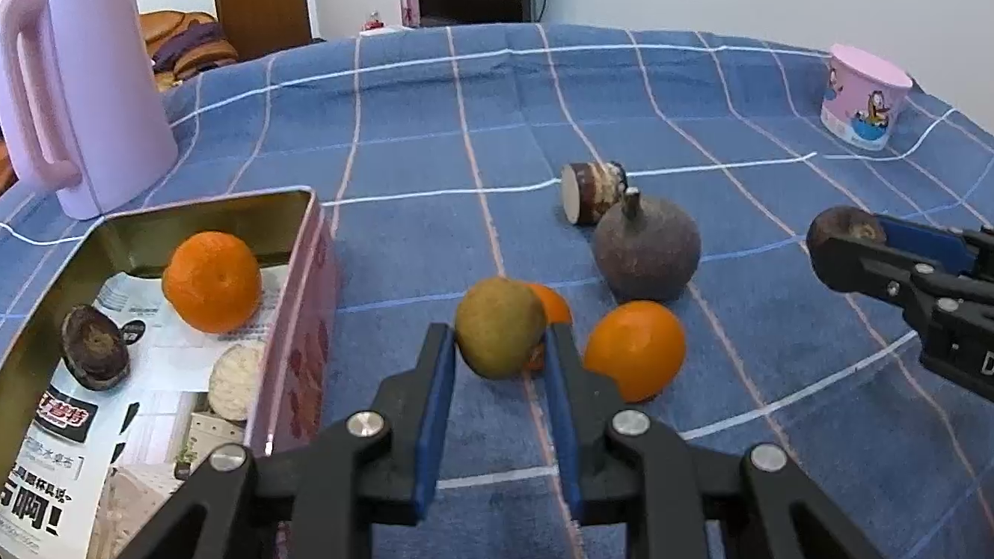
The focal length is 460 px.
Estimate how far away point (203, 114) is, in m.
0.379
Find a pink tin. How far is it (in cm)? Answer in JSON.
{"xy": [303, 308], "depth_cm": 15.6}
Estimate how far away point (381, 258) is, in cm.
23.1
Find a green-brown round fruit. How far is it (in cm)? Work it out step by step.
Location: (499, 325)
Opposite edges: (489, 278), (512, 376)
Size in the image = sqrt((512 - 489)^2 + (376 - 278)^2) = 101 px
Actual size: about 2.7 cm
Depth = focal length * actual size / size in the image = 460 * 2.7 / 101 = 12.3 cm
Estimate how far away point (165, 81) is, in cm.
218.9
